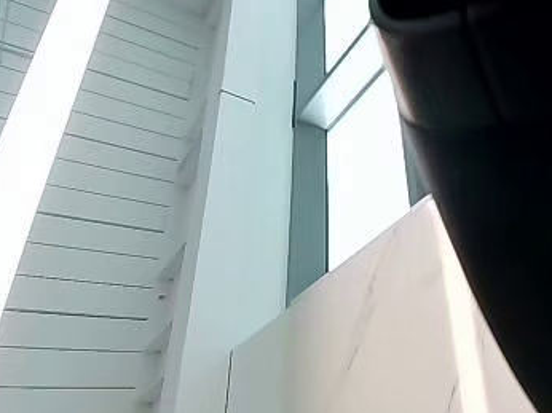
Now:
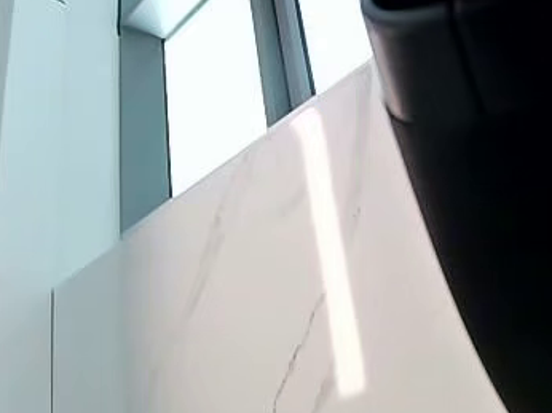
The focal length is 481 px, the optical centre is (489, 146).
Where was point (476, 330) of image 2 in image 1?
on the gripper
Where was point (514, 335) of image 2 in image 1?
on the gripper
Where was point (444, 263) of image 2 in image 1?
on the gripper
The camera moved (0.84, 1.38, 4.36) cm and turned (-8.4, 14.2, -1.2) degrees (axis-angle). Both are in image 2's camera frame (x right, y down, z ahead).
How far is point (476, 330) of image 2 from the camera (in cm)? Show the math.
In image 1: it moves with the camera, so can't triangulate
Depth by eye ≈ 6.3 cm
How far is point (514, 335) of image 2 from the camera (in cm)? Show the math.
In image 1: it moves with the camera, so can't triangulate
Depth by eye ≈ 6.0 cm
